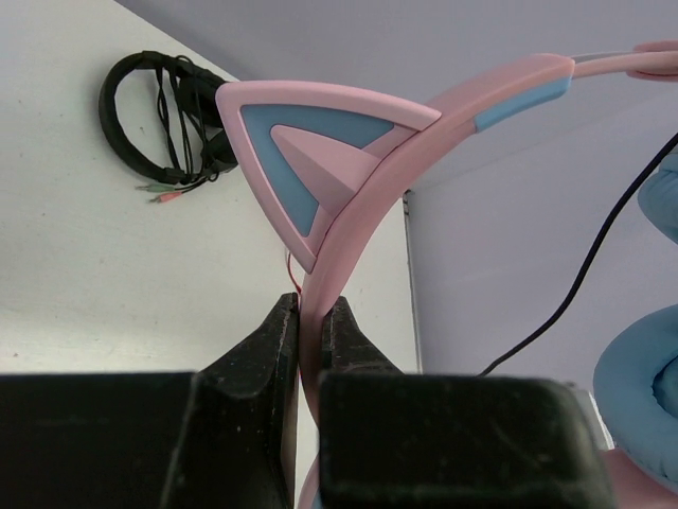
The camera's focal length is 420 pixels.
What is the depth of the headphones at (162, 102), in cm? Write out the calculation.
Actual span: about 16.3 cm
Edges: (156, 52), (174, 184)
Span in pixels = sqrt((174 - 156)^2 + (184 - 52)^2) = 133 px
Depth = focal length * actual span / span in pixels = 420 * 16.3 / 133 = 51.5 cm
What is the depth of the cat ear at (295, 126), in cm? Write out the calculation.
Actual span: about 3.9 cm
Edges: (240, 81), (363, 183)
Span in pixels = sqrt((363 - 240)^2 + (183 - 81)^2) = 160 px
Depth = focal length * actual span / span in pixels = 420 * 3.9 / 160 = 10.2 cm
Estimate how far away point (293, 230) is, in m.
0.113
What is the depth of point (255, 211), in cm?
62.7
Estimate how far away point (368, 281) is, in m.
0.788
